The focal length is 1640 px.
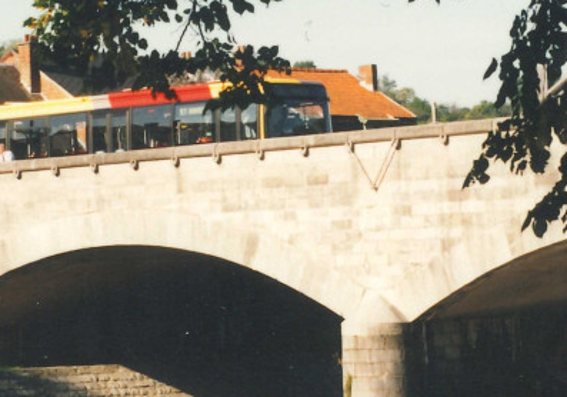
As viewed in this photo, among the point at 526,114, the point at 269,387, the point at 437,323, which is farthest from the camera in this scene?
the point at 269,387

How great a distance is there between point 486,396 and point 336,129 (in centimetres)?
3430

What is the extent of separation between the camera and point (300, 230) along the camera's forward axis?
27.8 meters

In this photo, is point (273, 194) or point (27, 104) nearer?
point (273, 194)

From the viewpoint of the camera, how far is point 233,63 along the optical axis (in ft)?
38.1

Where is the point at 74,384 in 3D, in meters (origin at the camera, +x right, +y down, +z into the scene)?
(-3.90, 3.48, 30.75)

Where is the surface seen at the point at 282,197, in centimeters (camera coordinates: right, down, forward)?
(-2, -1, 2800)

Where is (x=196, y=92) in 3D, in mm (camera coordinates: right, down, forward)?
(-1815, -2217, 34207)

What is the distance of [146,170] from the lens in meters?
30.1

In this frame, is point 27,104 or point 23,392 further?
point 27,104

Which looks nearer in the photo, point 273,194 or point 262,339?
point 273,194

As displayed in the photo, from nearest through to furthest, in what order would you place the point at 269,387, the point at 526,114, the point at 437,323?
1. the point at 526,114
2. the point at 437,323
3. the point at 269,387

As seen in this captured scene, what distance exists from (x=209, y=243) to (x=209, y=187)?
98cm

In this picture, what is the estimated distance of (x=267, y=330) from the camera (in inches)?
1434

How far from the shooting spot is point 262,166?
28290 millimetres

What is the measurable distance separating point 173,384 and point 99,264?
2.90m

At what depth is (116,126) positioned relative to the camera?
35.9 meters

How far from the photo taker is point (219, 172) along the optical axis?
28.9 meters

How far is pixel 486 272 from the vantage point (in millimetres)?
25400

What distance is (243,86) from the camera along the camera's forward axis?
38.1 feet

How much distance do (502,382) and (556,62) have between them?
2069 cm

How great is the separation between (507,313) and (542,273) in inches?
121

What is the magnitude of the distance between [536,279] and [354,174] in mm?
3561
